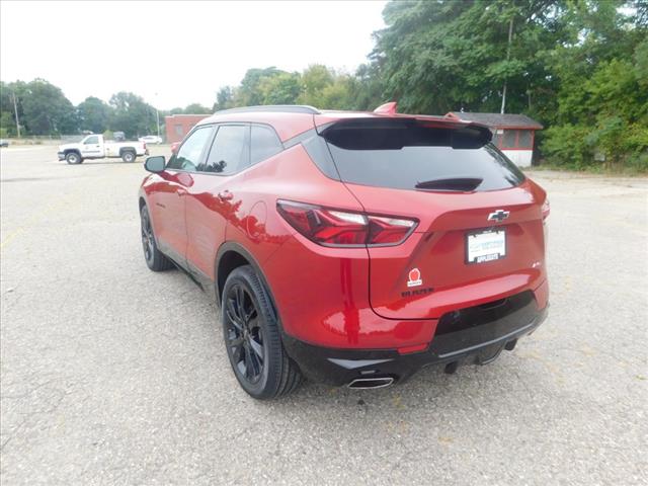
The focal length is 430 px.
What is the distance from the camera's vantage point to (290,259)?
209 centimetres

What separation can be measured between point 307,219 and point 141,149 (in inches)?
1204

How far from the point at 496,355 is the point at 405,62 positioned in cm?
3051

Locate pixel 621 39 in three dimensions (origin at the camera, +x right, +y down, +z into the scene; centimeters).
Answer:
(1479, -1010, 2156)

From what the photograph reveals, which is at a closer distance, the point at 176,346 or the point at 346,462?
the point at 346,462

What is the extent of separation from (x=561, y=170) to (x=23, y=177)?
25.5 m

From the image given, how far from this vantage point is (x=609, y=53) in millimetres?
21828

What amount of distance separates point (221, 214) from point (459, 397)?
6.11 ft

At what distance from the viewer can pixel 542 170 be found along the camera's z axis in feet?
76.9

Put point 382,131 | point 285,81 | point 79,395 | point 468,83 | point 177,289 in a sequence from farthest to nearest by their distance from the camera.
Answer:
point 285,81
point 468,83
point 177,289
point 79,395
point 382,131

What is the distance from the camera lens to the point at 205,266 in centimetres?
316

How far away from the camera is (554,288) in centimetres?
448

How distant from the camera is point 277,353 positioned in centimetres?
232

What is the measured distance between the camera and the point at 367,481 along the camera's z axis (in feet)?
6.57

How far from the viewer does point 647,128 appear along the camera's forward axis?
20.1 m

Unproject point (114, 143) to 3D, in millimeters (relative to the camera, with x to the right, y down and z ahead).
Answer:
(-13850, -6607, 28703)

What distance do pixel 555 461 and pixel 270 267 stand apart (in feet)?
5.53

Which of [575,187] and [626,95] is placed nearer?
[575,187]

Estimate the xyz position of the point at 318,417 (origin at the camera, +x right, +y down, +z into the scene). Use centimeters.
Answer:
(-3, 99, 246)

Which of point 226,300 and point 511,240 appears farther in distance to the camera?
point 226,300

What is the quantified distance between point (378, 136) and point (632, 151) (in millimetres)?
23473

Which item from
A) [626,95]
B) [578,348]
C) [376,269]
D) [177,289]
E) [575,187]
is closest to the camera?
[376,269]

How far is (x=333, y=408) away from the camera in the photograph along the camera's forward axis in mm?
2531
